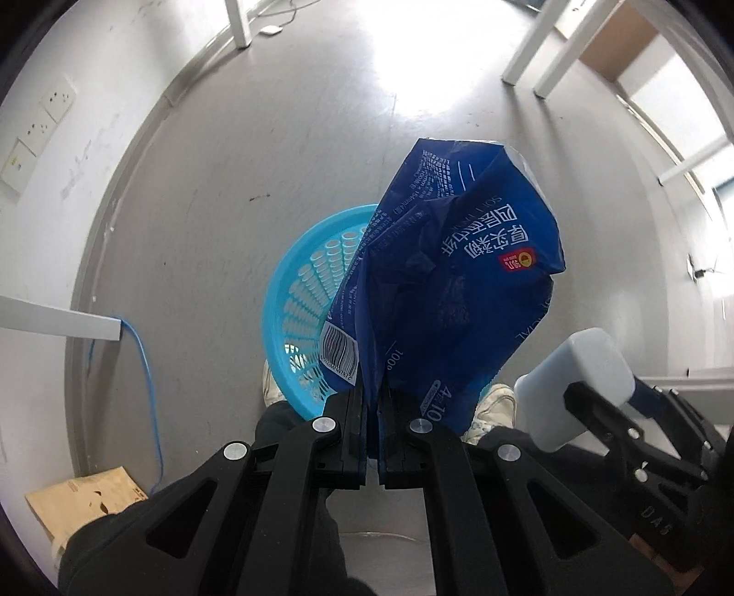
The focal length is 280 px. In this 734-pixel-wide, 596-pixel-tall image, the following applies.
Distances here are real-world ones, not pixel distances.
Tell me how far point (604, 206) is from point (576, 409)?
98.1 cm

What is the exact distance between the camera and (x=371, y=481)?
48.2 centimetres

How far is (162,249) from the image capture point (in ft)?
1.65

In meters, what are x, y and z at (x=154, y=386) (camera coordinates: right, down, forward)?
(-0.464, 0.176, 0.455)

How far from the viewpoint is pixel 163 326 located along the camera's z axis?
48.0cm

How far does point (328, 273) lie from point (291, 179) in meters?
0.33

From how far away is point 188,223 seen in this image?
52.1 cm

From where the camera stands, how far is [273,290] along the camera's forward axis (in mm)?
285

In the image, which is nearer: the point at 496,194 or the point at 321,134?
the point at 496,194

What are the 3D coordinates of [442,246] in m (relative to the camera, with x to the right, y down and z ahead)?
(0.027, -0.022, 0.103)

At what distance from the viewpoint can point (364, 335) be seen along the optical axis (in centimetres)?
10.8

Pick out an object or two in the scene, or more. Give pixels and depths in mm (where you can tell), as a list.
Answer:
- empty blue tissue wrapper (441,284): 111 mm
- blue cable (147,367)
- light blue perforated waste basket (298,294): 328 mm
- brown paper bag (83,504)
- white wall (69,151)

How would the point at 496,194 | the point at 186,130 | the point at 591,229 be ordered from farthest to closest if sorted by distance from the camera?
the point at 591,229, the point at 186,130, the point at 496,194

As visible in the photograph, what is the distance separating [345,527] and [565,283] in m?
0.78

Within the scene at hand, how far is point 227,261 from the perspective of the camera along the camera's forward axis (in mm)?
519

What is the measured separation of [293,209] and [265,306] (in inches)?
13.39

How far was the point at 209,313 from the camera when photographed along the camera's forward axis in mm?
498
